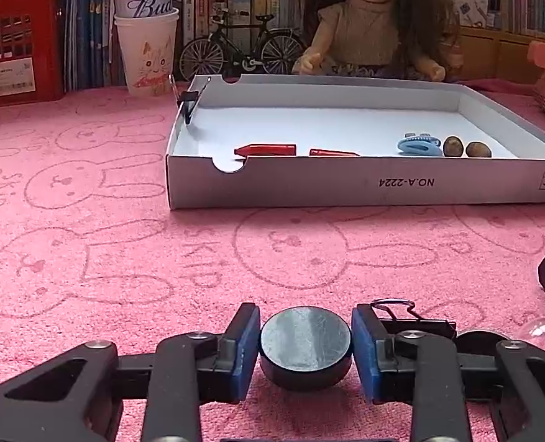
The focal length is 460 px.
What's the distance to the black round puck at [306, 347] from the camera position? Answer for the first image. About 145 millimetres.
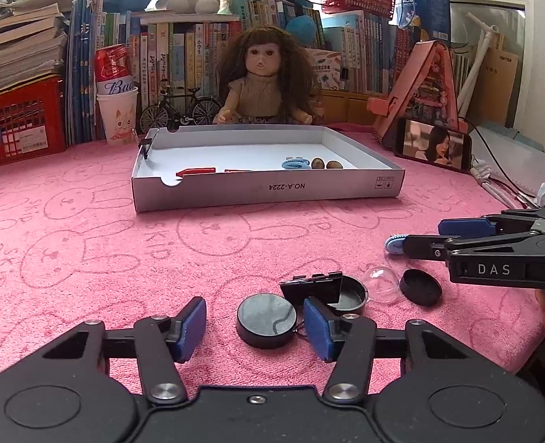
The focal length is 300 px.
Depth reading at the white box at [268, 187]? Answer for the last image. About 295 millimetres.
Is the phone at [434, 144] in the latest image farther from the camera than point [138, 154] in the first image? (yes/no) Yes.
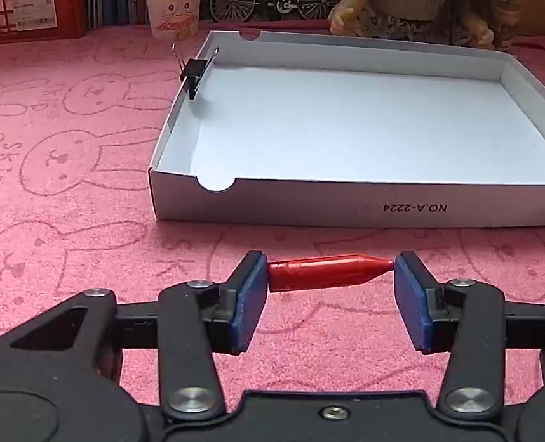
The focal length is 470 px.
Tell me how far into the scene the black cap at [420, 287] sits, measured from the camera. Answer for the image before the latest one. About 204 millimetres.
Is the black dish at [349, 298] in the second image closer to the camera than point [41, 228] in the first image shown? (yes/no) Yes.
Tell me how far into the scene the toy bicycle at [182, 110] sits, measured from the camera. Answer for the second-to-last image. About 579 millimetres.
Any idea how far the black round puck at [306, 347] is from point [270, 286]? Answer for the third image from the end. About 80 millimetres.
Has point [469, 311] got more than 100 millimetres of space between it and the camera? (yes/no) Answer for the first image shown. Yes.
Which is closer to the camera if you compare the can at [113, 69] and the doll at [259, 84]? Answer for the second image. The can.
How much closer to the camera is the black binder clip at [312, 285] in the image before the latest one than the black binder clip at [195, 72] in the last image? 182 millimetres.
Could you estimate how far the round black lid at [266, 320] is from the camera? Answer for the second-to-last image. About 156 millimetres.
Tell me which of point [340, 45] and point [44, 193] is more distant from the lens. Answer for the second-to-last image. Point [340, 45].
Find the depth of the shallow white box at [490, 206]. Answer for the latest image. About 261 millimetres.
